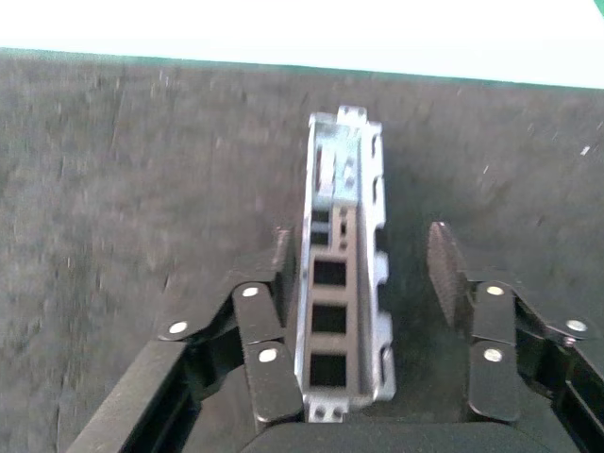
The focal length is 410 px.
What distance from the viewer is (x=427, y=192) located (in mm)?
216

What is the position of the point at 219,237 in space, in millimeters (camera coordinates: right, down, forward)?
(-38, 5, 195)

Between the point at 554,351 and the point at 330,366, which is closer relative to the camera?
the point at 554,351

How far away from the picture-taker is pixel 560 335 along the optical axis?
9.0 cm

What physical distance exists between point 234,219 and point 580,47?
1.705ft

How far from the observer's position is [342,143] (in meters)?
0.198

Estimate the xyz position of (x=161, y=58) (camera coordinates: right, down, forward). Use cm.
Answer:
(-7.8, -9.4, 23.8)

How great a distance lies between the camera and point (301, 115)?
23.0cm

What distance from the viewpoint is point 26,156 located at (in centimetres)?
20.6

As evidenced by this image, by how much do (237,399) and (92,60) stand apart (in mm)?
194

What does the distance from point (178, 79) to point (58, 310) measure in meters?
0.132

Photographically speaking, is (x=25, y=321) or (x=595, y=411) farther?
(x=25, y=321)

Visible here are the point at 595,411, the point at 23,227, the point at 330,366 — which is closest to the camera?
the point at 595,411

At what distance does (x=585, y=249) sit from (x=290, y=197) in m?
0.161

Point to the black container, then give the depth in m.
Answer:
(81, 189), 0.201 m

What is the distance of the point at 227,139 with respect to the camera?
0.722 feet

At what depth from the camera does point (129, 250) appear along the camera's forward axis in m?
0.189

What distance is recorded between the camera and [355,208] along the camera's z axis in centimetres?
18.2
